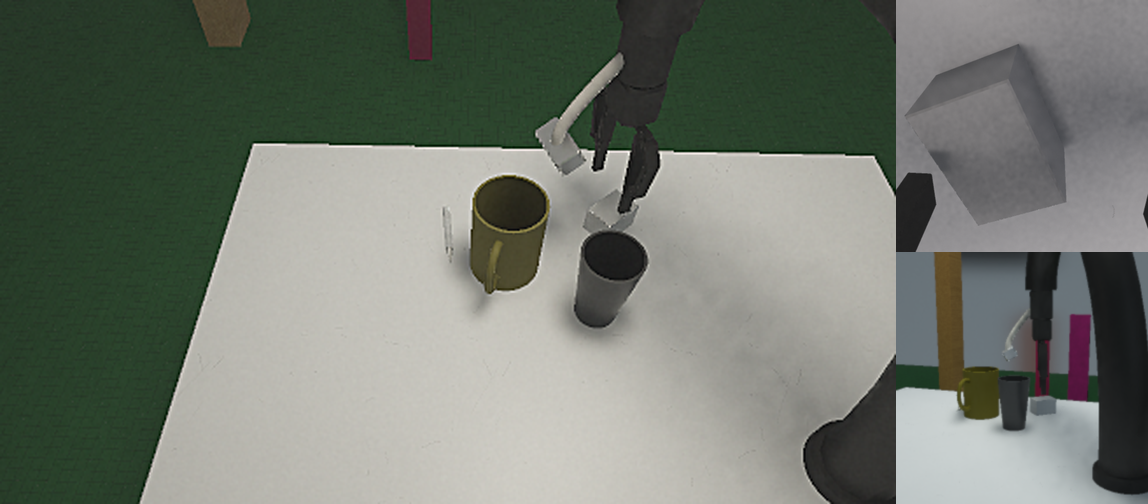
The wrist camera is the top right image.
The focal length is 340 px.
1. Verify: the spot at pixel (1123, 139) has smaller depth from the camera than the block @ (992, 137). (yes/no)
no
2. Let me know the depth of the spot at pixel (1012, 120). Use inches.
4.3 inches
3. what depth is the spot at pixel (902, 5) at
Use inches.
5.2 inches
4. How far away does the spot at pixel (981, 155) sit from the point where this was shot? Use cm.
11.9 centimetres
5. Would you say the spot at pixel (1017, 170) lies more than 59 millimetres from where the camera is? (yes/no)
yes
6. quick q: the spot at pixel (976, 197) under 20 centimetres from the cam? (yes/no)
yes
